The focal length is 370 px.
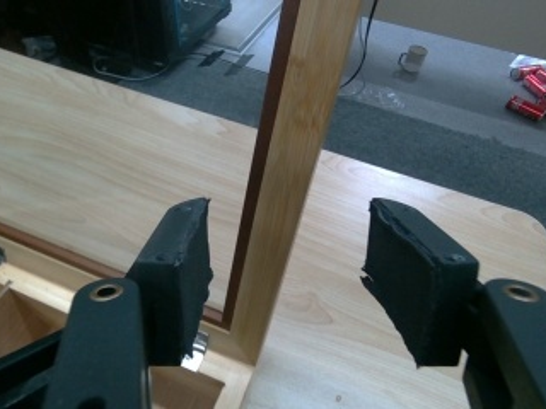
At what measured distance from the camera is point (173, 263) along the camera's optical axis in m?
0.071

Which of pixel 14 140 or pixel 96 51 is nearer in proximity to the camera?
pixel 14 140

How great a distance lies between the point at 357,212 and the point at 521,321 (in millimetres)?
303

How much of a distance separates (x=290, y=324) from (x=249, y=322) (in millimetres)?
111

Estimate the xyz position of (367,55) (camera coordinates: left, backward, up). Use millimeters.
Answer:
(-470, -1861, 744)

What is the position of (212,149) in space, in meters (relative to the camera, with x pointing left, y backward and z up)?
(0.066, -0.399, 0.060)

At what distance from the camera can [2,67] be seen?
46.4cm

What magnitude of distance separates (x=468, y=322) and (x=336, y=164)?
335 mm

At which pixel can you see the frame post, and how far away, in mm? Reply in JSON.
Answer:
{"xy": [294, 161], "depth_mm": 138}

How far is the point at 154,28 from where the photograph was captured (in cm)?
142.1

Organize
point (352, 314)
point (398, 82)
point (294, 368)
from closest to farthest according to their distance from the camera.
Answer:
point (294, 368) → point (352, 314) → point (398, 82)

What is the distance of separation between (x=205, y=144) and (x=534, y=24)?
1.382 m

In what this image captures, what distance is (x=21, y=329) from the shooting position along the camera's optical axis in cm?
22.7

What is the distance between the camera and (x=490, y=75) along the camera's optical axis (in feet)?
6.026

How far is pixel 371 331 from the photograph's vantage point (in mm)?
286

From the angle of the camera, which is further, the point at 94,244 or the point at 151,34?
the point at 151,34

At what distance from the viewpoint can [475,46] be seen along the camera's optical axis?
2020 mm

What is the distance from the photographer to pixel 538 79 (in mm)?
1817
